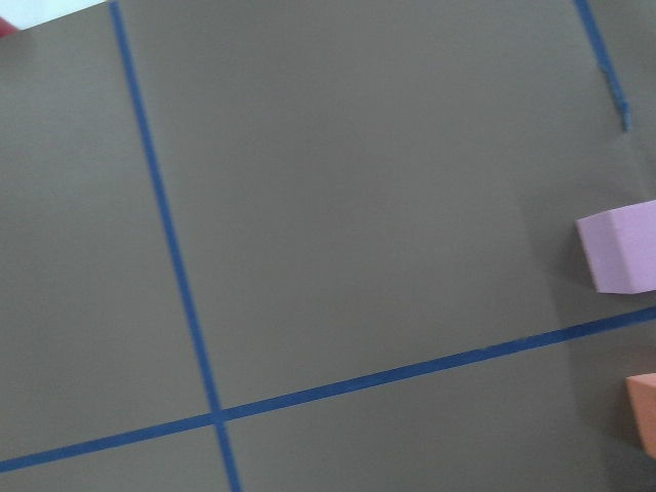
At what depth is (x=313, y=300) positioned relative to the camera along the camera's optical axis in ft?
1.320

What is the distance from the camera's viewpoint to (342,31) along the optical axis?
1.363ft

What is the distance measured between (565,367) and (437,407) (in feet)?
0.345

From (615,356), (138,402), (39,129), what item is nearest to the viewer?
(615,356)

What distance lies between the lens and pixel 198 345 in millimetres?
411

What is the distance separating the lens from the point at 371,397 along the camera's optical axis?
0.391 metres

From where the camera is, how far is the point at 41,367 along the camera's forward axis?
42.6 centimetres

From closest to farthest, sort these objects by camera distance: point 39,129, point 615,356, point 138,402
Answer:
point 615,356 → point 138,402 → point 39,129

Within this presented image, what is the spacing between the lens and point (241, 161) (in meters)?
0.417

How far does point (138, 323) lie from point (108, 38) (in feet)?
0.866

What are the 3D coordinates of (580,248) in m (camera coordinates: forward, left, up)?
(0.380, -0.202, 0.000)

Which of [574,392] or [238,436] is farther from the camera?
[238,436]

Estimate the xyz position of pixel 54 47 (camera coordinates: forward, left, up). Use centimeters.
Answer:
(44.5, 25.6, 18.8)

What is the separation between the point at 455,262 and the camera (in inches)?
15.38

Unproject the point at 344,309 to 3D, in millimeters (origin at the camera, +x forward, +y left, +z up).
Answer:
(399, -14, -51)

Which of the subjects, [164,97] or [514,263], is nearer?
[514,263]

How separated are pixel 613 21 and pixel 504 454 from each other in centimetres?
36.4

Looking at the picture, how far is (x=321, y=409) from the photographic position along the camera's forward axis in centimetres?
39.5

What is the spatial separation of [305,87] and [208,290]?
19.6 cm

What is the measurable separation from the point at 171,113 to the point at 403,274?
25.0 cm

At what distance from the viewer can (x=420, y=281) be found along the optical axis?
39.3cm

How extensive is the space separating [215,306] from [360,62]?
246mm

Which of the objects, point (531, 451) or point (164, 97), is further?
point (164, 97)
